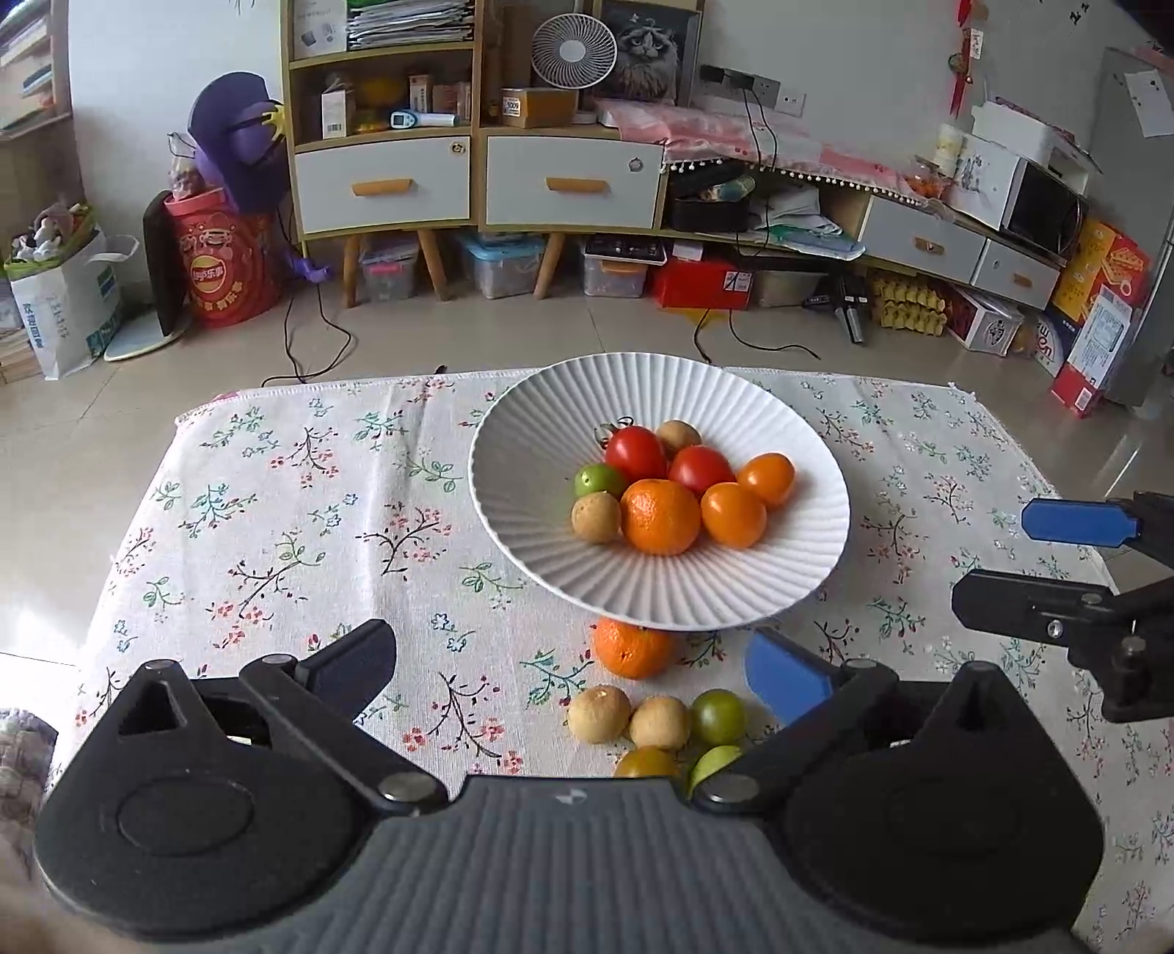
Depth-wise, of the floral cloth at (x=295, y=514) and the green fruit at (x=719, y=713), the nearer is the green fruit.
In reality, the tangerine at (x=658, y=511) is 4.0 centimeters wide.
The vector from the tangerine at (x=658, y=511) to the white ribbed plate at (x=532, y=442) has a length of 9.0 centimeters.
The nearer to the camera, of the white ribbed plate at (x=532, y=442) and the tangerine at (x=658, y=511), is the tangerine.
